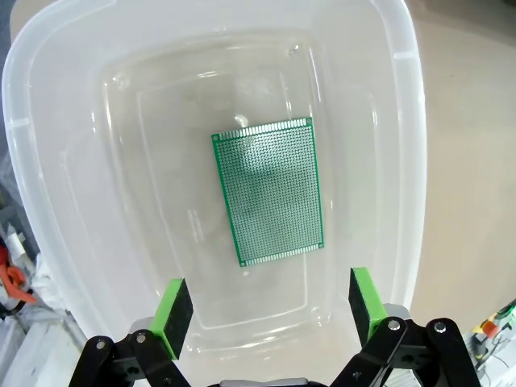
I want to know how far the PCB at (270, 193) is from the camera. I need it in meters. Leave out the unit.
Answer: 0.242
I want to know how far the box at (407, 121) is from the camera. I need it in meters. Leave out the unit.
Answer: 0.140
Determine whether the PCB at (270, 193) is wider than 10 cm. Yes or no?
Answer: No
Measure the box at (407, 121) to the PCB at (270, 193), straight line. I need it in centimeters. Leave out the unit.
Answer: 12.9
